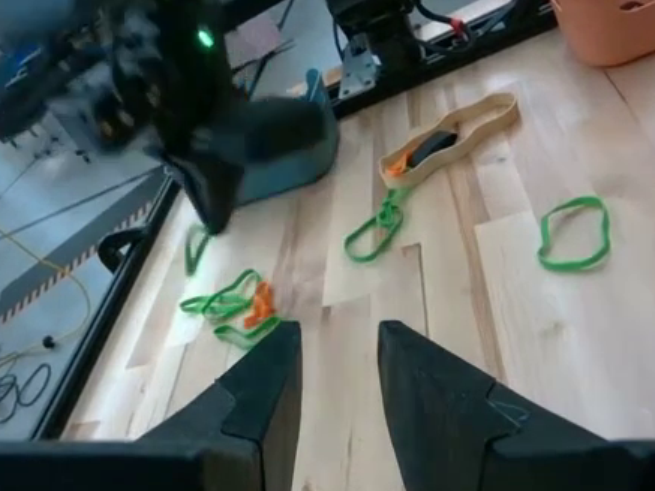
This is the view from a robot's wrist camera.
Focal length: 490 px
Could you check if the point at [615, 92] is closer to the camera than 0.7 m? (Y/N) Y
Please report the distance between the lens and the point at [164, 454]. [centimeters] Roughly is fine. 3 cm, roughly.
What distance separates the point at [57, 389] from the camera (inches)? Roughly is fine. Maybe 19 in.
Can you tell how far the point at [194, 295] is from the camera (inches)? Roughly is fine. Around 20 in.
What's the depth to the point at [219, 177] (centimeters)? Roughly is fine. Somewhere near 32 cm.
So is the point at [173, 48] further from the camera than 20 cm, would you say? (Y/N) Y
